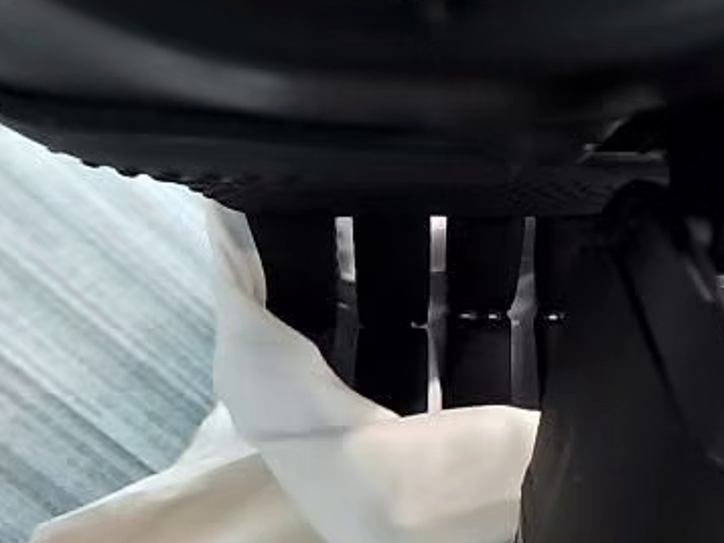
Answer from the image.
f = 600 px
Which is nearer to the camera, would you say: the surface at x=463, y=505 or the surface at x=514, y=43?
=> surface at x=514, y=43
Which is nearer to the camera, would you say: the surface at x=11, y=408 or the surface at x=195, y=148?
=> surface at x=195, y=148
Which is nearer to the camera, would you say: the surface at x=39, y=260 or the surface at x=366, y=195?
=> surface at x=366, y=195
